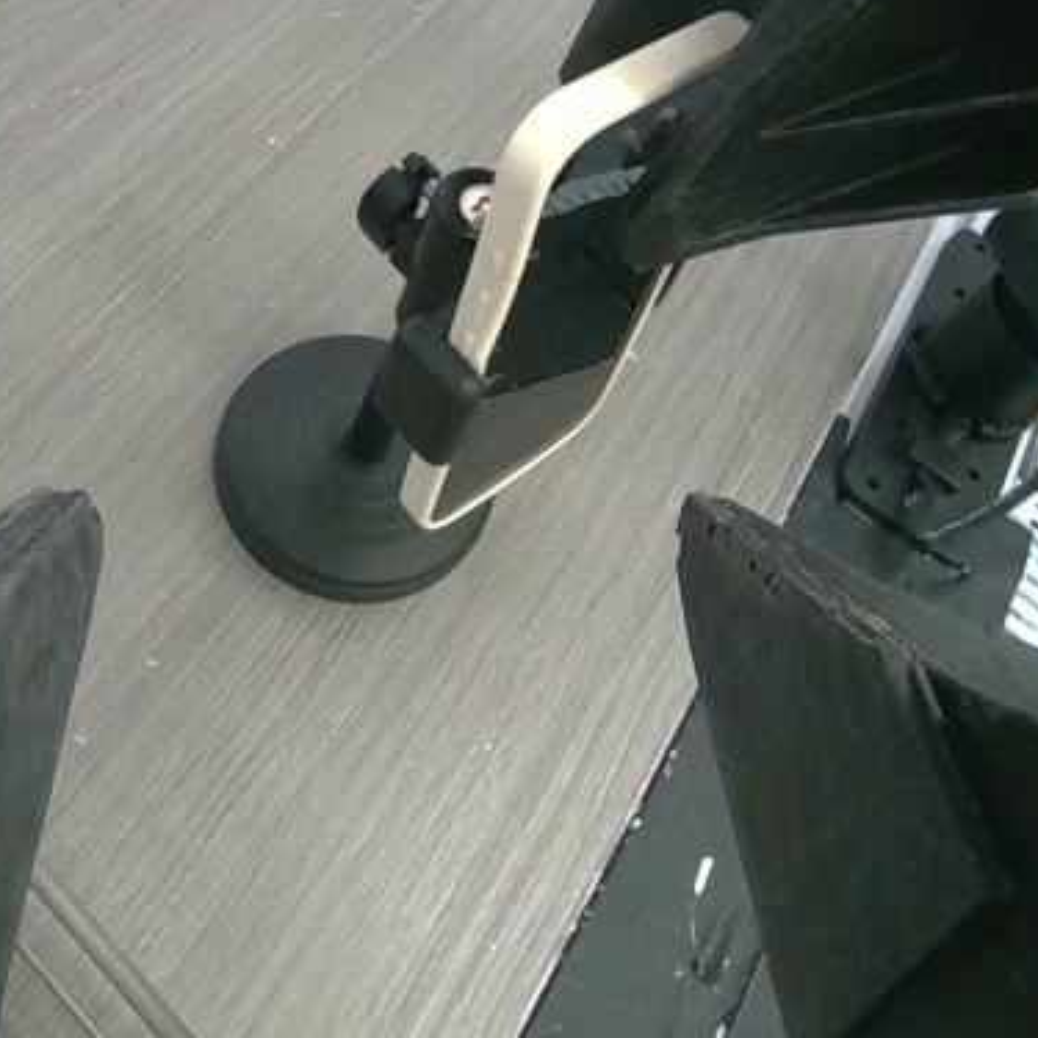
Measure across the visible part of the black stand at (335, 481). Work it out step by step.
True size ≈ 10.8 cm
Edges: (263, 362), (406, 596)
Apparent size = √((406 − 263)² + (596 − 362)²) = 274 px
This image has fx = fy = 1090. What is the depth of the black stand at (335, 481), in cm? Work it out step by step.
Depth = focal length × true size ÷ apparent size = 1090 × 10.8 ÷ 274 = 43.0 cm
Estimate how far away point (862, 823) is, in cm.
9.1
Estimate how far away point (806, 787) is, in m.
0.103
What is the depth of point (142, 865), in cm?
35.0
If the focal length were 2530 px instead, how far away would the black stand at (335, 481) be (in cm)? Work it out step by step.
Depth = focal length × true size ÷ apparent size = 2530 × 10.8 ÷ 274 = 99.7 cm
